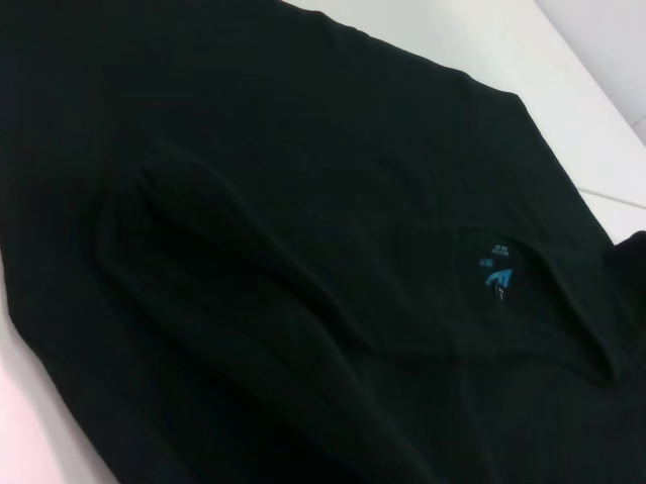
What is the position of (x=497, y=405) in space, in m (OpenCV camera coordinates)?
(0.088, 0.083, 0.314)

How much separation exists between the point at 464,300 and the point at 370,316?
0.085m

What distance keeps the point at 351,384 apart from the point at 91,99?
0.544 feet

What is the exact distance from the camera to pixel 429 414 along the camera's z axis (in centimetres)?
27.7

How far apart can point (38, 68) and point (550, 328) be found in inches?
12.62

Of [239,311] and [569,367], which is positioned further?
[569,367]

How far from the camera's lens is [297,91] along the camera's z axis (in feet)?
1.262

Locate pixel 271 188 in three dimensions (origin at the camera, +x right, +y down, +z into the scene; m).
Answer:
(-0.026, -0.027, 0.311)

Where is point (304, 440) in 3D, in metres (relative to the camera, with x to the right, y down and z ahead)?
(-0.007, 0.073, 0.227)

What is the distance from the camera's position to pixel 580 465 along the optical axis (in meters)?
0.326

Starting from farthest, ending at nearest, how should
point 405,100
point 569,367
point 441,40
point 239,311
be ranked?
1. point 441,40
2. point 405,100
3. point 569,367
4. point 239,311

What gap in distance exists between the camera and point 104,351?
0.203m

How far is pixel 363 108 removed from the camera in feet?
1.394

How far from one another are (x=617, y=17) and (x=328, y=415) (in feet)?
2.954

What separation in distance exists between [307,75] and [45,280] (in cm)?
24.8

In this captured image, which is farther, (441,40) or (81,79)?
(441,40)

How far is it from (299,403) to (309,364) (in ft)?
0.052

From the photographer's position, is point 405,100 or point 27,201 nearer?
point 27,201

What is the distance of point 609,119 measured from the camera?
2.723 ft

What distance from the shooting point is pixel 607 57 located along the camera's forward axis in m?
0.929

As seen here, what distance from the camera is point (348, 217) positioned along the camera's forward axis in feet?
1.091

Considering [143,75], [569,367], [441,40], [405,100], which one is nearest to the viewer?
[143,75]

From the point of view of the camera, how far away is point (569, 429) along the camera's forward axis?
1.110 feet
